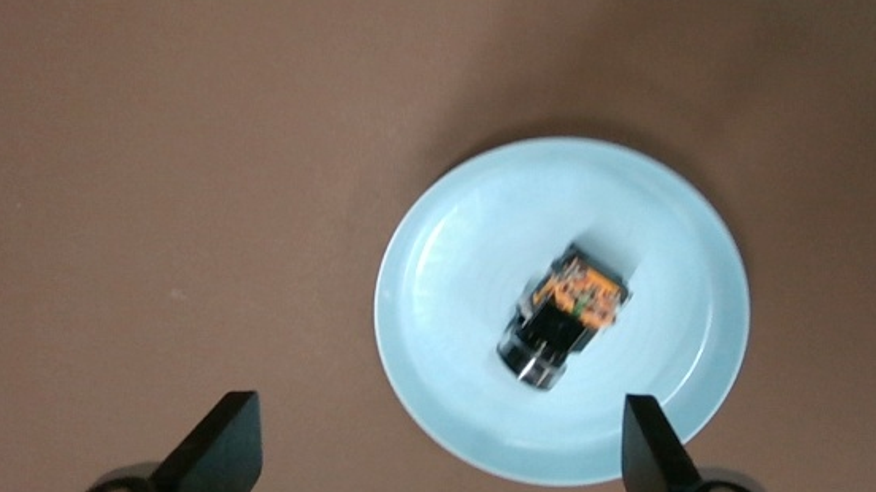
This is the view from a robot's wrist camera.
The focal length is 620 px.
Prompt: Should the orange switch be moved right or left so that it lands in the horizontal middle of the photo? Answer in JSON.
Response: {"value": "left"}

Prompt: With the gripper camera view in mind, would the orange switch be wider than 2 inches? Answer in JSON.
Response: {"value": false}

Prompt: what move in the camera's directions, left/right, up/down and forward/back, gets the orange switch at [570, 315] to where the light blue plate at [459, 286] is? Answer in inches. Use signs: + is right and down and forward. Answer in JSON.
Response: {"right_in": -2.1, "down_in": -0.3, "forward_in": 1.2}

